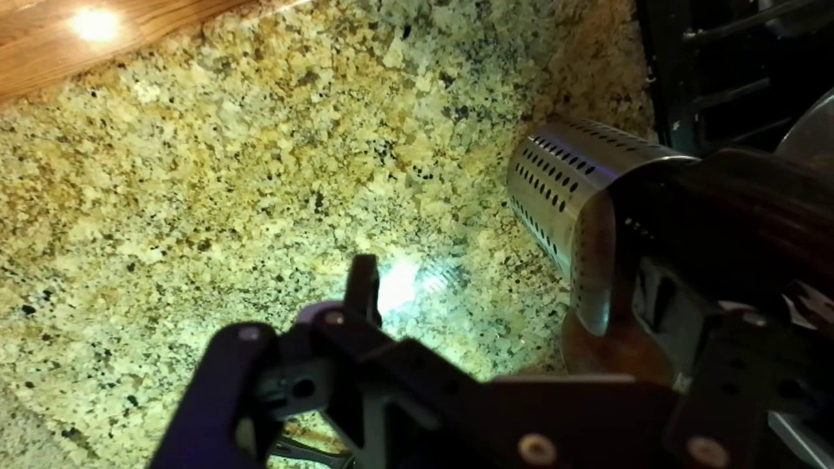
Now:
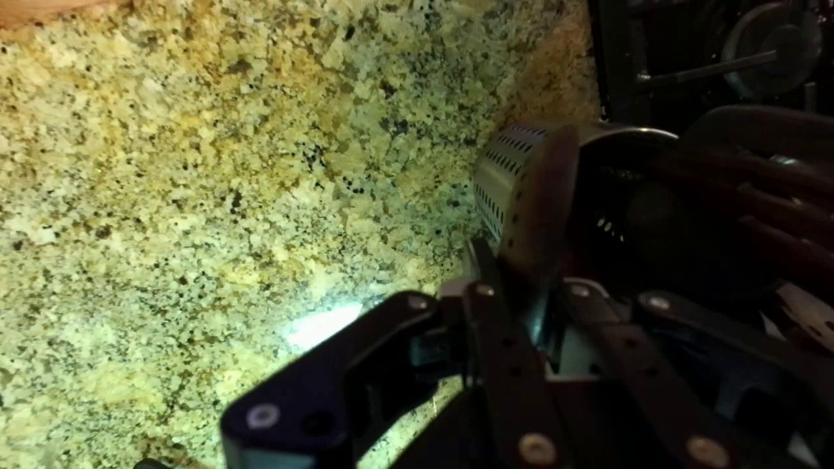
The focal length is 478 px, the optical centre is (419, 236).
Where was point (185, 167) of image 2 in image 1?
[269, 177]
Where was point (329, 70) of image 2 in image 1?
[391, 69]
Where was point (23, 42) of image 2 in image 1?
[110, 84]
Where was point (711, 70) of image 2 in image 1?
[752, 21]
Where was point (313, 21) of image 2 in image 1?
[371, 25]
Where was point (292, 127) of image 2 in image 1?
[362, 127]
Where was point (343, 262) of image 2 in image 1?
[420, 243]
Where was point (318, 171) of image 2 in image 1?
[390, 164]
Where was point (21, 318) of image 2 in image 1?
[142, 330]
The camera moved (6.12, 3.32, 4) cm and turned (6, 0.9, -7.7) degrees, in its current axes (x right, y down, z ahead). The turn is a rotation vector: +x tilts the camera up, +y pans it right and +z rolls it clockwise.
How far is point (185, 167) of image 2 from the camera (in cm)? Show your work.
In image 1: (269, 177)
Lens distortion: small
With the camera's turn undone = (269, 177) rotated by (-6, -0.9, 7.7) degrees = (268, 207)
Shift in x = 268 - 185 = 83 px
Pixels from centre = 268 - 419 = -151 px
Depth = (focal length * move right - pixels from centre * move ahead) / shift = (478 * 6.12 - (-151) * 4) / 83 = (2925.36 - (-604)) / 83 = 3529.36 / 83 = 42.5 cm
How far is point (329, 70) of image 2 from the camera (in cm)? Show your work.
In image 1: (391, 69)
Lens distortion: small
With the camera's turn undone = (391, 69) rotated by (-6, -0.9, 7.7) degrees = (403, 121)
Shift in x = 403 - 329 = 74 px
Pixels from centre = 403 - 419 = -16 px
Depth = (focal length * move right - pixels from centre * move ahead) / shift = (478 * 6.12 - (-16) * 4) / 74 = (2925.36 - (-64)) / 74 = 2989.36 / 74 = 40.4 cm
